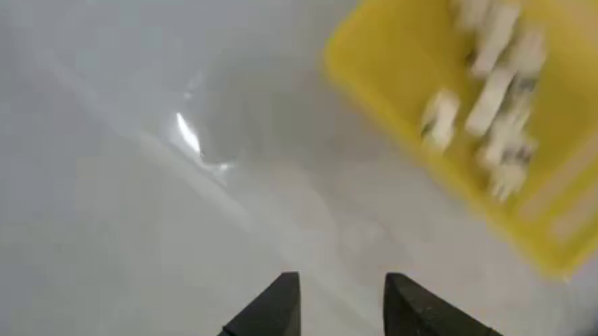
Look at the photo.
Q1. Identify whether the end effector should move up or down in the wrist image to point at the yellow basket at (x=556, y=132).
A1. up

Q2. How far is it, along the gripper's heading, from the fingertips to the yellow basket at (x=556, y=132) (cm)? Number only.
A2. 14.4

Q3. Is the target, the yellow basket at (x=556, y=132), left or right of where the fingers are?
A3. right

